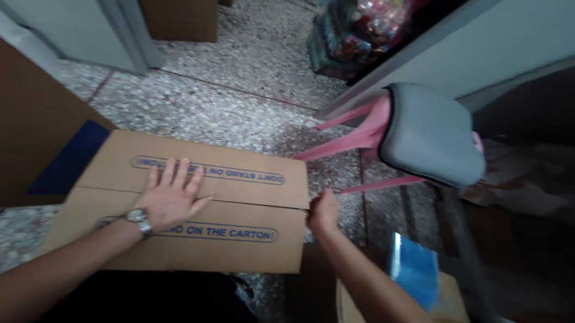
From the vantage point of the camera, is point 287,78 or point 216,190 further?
point 287,78

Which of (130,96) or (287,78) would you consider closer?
(130,96)

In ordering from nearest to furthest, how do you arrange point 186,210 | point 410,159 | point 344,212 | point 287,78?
point 186,210
point 410,159
point 344,212
point 287,78

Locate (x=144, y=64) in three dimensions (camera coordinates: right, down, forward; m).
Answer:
(-0.552, -0.501, 0.547)

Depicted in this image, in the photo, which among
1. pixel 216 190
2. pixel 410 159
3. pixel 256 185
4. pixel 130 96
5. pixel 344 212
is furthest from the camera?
pixel 344 212

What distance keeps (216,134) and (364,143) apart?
20.85 inches

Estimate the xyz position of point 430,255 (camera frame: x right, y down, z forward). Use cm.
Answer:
(38.6, 34.3, 57.8)

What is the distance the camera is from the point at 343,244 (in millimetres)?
331

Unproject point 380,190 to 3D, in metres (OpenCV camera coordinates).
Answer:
(0.447, 0.183, 0.959)

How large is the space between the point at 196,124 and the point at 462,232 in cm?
105.5

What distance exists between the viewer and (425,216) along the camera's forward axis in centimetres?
103.6

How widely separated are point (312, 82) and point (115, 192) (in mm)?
1095

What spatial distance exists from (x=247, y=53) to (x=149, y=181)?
1.005 metres

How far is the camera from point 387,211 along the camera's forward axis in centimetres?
93.3

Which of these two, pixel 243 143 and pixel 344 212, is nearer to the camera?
pixel 243 143

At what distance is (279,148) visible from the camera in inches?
30.32

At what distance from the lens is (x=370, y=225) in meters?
0.866

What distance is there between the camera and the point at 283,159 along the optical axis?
0.403 meters

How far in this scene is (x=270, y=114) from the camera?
803 millimetres

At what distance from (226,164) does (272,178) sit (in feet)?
0.358

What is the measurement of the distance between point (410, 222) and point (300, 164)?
0.882 meters

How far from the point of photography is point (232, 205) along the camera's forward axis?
33.1 cm

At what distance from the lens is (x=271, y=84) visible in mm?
857
